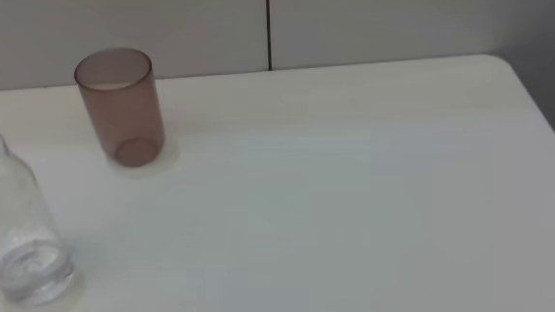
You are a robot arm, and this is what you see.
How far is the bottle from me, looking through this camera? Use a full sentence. Relative to the camera, the bottle sits at a depth of 0.398 meters.
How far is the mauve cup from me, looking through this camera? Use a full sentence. Relative to the camera, the mauve cup sits at a depth of 0.532 meters.
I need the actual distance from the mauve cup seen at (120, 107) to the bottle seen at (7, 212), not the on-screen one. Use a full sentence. In the real scene, the mauve cup and the bottle are separated by 0.173 meters, point to point.
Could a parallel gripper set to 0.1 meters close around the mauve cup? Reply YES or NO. YES
